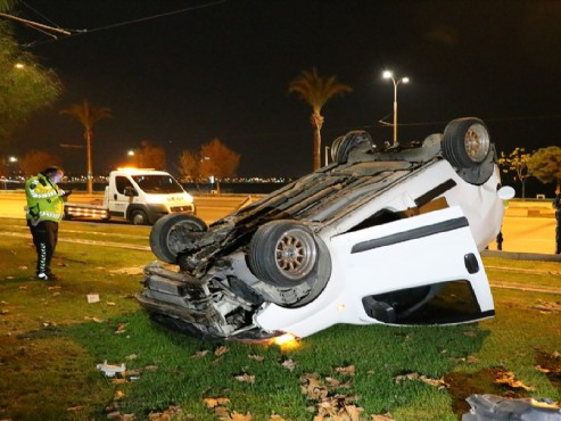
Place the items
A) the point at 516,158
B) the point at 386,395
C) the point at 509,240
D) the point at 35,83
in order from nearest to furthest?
the point at 386,395
the point at 35,83
the point at 509,240
the point at 516,158

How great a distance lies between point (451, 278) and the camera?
15.1 ft

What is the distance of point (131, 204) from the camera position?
57.4ft

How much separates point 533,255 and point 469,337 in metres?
6.41

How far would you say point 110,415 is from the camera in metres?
3.66

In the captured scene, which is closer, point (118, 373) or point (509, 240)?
point (118, 373)

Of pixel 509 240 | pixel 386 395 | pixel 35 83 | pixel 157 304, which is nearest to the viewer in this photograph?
pixel 386 395

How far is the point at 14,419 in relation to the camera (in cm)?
363

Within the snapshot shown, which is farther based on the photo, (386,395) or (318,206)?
(318,206)

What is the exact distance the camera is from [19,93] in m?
10.4

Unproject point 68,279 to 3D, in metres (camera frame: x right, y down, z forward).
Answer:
(-3.00, 0.98, 8.13)

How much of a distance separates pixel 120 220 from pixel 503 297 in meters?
14.4

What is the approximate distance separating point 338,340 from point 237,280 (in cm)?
128

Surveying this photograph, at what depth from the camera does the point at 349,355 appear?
4785mm

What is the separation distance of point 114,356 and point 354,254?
7.19ft

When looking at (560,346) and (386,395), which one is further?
(560,346)

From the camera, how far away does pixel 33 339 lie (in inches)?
208

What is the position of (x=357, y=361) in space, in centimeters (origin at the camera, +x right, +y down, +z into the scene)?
(63, 123, 466)

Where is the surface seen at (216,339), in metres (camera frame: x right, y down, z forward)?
(-0.51, 1.03, 4.55)

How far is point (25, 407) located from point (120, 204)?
14.6 metres

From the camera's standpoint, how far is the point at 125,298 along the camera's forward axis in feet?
22.9

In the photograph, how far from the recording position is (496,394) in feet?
13.3

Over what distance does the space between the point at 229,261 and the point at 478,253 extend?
6.83ft
